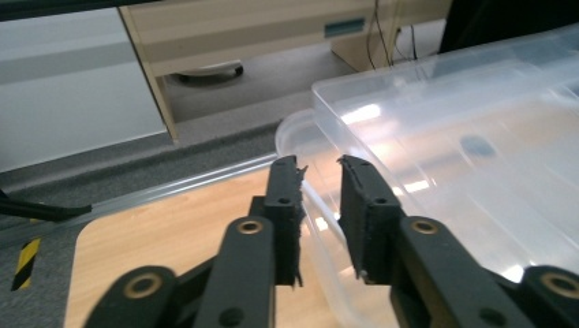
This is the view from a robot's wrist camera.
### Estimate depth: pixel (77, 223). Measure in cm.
approximately 107.8 cm

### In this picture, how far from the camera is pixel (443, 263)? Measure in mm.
approximately 60 mm

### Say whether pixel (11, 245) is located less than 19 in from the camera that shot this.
no

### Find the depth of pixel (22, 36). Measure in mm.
approximately 951 mm

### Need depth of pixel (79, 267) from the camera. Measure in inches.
approximately 12.6 in

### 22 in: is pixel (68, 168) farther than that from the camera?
yes

